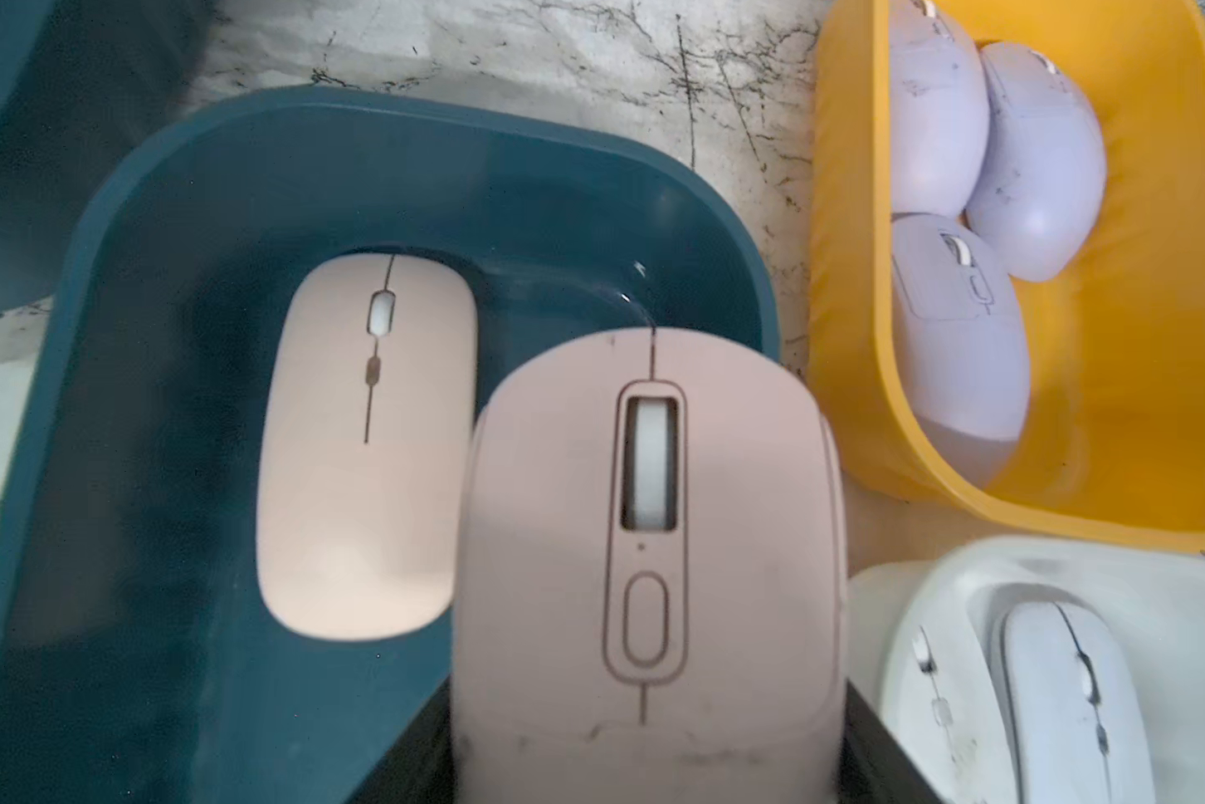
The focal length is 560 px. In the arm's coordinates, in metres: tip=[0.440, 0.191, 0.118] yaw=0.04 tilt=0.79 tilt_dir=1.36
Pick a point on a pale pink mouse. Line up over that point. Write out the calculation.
Pale pink mouse: pixel (647, 598)
Where the gripper would land: (658, 712)
Offset right in the image ~ -0.009 m
Offset up in the image ~ 0.018 m
Image right, in the arm's axes = (cos(yaw), sin(yaw)) = (cos(0.04), sin(0.04)) = (0.999, 0.040)
Image up, in the arm's axes = (-sin(yaw), cos(yaw)) = (-0.040, 0.999)
Move = offset right * image right + offset up * image up = -0.009 * (0.999, 0.040) + 0.018 * (-0.040, 0.999) = (-0.010, 0.018) m
Goal = tip + move = (0.440, 0.191) + (-0.010, 0.018) = (0.430, 0.209) m
Length of the move = sqrt((-0.010)**2 + 0.018**2) = 0.021 m
Already lined up (within 0.02 m)? 0.021 >= 0.02, so no
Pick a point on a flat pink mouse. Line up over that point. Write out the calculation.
Flat pink mouse: pixel (366, 458)
Where the gripper would land: (658, 712)
Offset right in the image ~ -0.067 m
Offset up in the image ~ 0.049 m
Image right, in the arm's axes = (cos(yaw), sin(yaw)) = (cos(0.04), sin(0.04)) = (0.999, 0.040)
Image up, in the arm's axes = (-sin(yaw), cos(yaw)) = (-0.040, 0.999)
Move = offset right * image right + offset up * image up = -0.067 * (0.999, 0.040) + 0.049 * (-0.040, 0.999) = (-0.069, 0.046) m
Goal = tip + move = (0.440, 0.191) + (-0.069, 0.046) = (0.371, 0.237) m
Length of the move = sqrt((-0.069)**2 + 0.046**2) = 0.083 m
Already lined up (within 0.02 m)? 0.083 >= 0.02, so no
